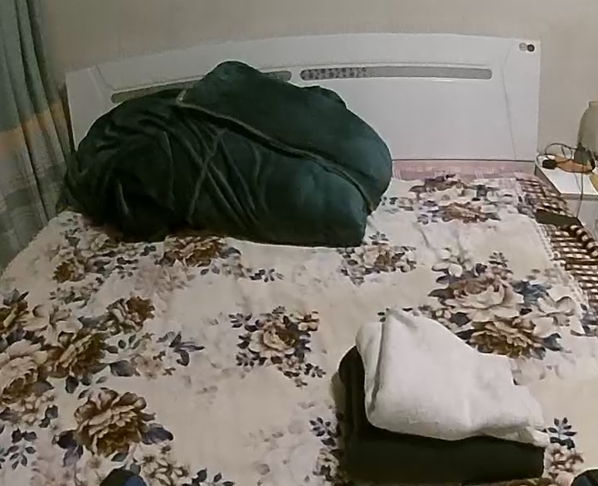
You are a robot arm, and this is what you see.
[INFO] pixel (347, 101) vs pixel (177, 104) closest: Pixel (177, 104).
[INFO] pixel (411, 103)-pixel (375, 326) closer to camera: Pixel (375, 326).
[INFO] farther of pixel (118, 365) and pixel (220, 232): Pixel (220, 232).
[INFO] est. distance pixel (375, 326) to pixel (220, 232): 0.68 m.
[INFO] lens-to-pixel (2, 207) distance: 1.54 m.
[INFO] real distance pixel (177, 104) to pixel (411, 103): 0.84 m.
